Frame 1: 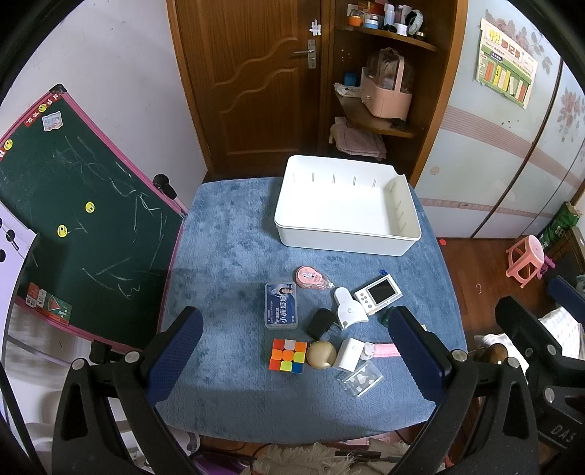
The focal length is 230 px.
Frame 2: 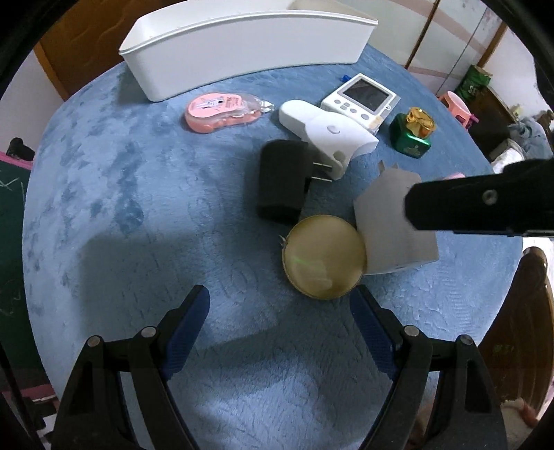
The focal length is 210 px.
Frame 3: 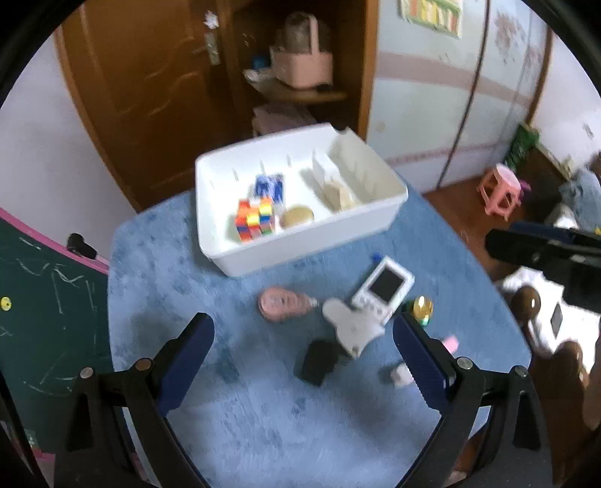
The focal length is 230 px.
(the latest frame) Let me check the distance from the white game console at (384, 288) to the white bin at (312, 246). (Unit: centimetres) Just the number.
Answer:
11.7
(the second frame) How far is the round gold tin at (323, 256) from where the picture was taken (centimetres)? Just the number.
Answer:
11.8
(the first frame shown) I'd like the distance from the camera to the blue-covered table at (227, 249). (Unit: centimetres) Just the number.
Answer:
49.4
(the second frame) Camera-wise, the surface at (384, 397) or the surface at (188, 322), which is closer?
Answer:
surface at (188, 322)
